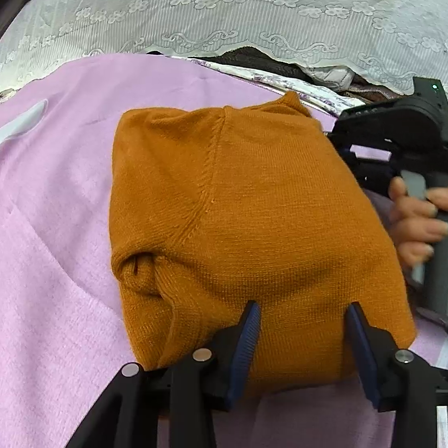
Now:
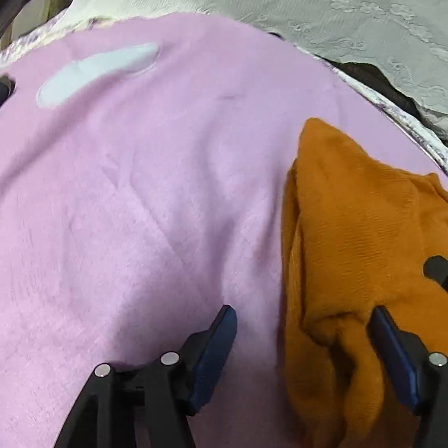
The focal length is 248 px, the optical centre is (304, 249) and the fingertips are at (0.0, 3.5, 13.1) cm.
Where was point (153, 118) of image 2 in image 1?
[36, 161]
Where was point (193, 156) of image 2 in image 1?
[56, 172]
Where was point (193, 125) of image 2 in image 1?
[61, 153]
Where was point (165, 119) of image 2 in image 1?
[43, 157]
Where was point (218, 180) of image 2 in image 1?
[77, 184]
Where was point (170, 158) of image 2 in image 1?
[41, 179]
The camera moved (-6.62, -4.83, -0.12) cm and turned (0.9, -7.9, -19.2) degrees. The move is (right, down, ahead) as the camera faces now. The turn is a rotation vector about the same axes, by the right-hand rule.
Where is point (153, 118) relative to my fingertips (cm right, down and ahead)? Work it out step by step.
Same point in image 1: (36, 161)
Lens distortion: too large to triangulate
Depth ≈ 12.2 cm
Right of the camera ≈ -9.8 cm
Down from the camera ≈ -8.5 cm
From the fingertips = (right, down, depth) - fingertips = (-9.8, -8.5, 12.2) - (0.0, 3.5, 13.1) = (-9.8, -12.0, -0.9) cm
Is that point where the fingertips would close? no
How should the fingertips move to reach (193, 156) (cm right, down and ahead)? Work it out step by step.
Same point in image 1: (56, 172)
Lens distortion: too large to triangulate
Depth ≈ 12.1 cm
Right of the camera ≈ -6.2 cm
Down from the camera ≈ -5.1 cm
From the fingertips = (right, down, depth) - fingertips = (-6.2, -5.1, 12.1) - (0.0, 3.5, 13.1) = (-6.2, -8.6, -1.0) cm
Is that point where the fingertips would close? no
